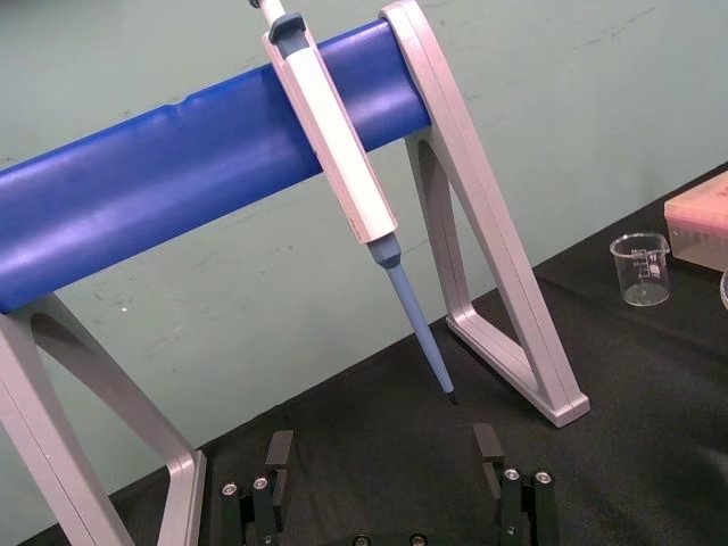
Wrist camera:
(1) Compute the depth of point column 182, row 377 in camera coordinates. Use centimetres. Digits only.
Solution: 68.8
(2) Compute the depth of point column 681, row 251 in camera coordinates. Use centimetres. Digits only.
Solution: 36.5
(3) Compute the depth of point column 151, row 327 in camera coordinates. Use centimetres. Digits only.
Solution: 65.0
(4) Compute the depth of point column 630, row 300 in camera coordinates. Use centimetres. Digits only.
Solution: 35.4
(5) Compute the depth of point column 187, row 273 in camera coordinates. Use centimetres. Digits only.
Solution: 64.2
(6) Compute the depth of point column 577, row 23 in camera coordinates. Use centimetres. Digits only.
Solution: 71.6
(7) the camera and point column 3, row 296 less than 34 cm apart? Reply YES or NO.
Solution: YES
